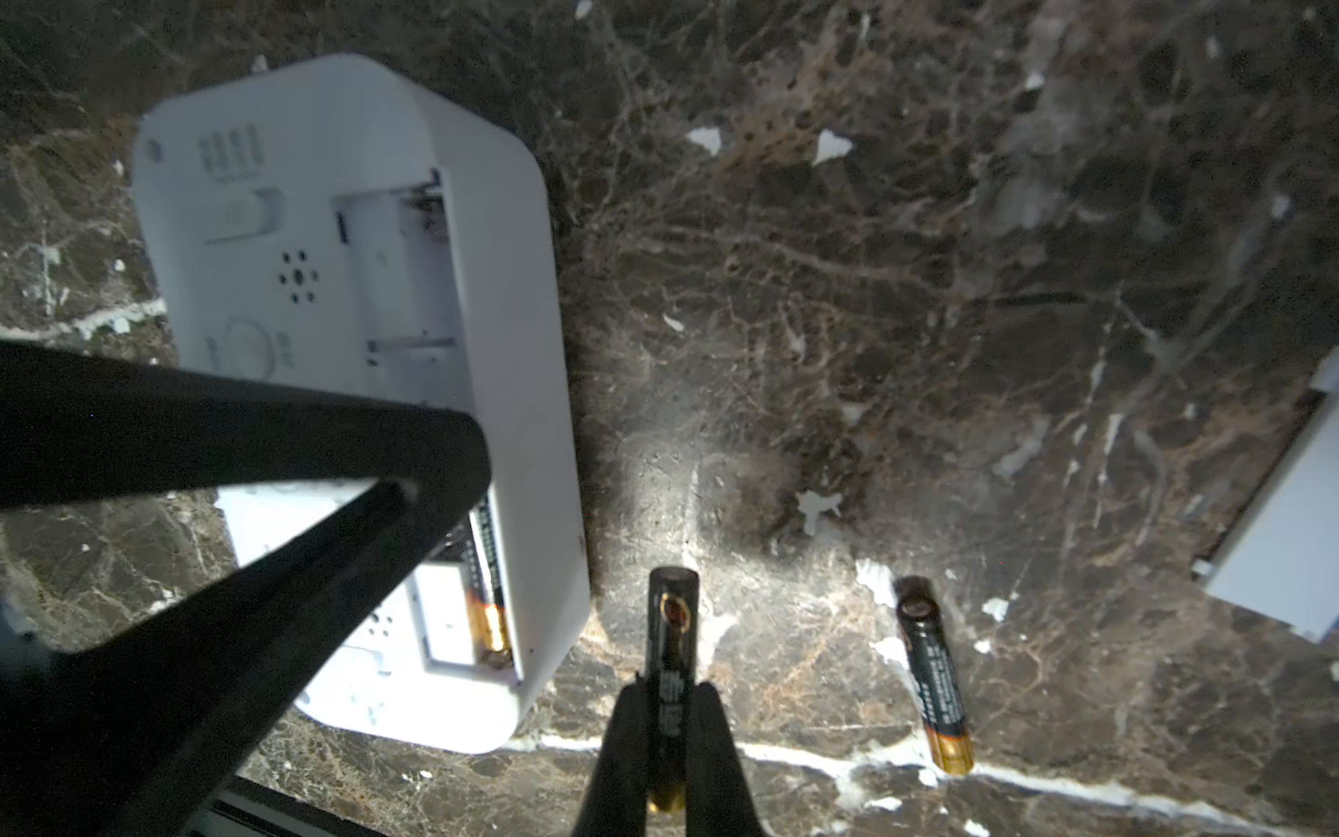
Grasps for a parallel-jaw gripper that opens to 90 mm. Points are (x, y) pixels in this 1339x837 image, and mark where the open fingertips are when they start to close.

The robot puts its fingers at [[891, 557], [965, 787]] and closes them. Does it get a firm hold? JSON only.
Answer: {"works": true}

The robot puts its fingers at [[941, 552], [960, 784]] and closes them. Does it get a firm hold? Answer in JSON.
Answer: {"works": true}

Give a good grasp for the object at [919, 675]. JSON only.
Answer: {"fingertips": [[867, 682], [1003, 668]]}

